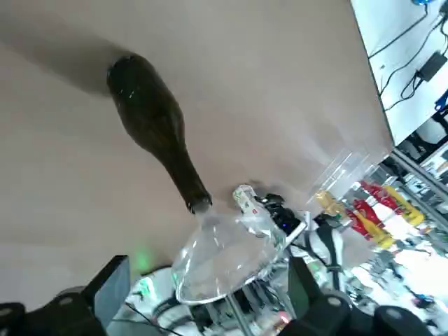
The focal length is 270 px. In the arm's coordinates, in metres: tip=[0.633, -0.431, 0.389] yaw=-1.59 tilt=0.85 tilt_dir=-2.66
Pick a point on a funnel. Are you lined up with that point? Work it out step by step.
Funnel: at (224, 255)
Spot straight below the gripper: (89, 29)
Gap right in the image ≈ 0.031 m
Gap up in the image ≈ -0.119 m
Image right, in the arm's axes = (cos(yaw), sin(yaw)) = (cos(-1.59), sin(-1.59)) = (-0.019, -1.000)
Image up, in the arm's axes = (-sin(yaw), cos(yaw)) = (1.000, -0.019)
Move = gap right * image right + gap up * image up = 0.031 * (-0.019, -1.000) + (-0.119) * (1.000, -0.019) = (-0.120, -0.029) m
New position = tip + move = (0.633, -0.431) + (-0.120, -0.029) = (0.513, -0.460) m
Distance to move = sqrt((-0.120)^2 + (-0.029)^2) = 0.123 m
Lined up (within 0.02 m)? 0.123 >= 0.02, so no
